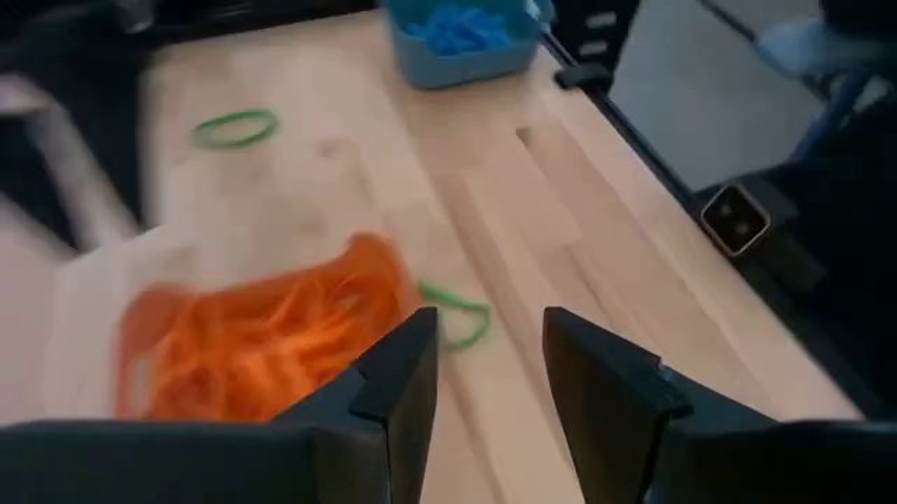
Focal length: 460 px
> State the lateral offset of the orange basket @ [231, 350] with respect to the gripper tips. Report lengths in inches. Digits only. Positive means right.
-5.4
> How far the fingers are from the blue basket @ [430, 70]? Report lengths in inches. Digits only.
14.5
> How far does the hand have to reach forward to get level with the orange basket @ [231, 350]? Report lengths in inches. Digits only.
5.0
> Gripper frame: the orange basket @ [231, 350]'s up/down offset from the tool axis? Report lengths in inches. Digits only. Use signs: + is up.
-3.3
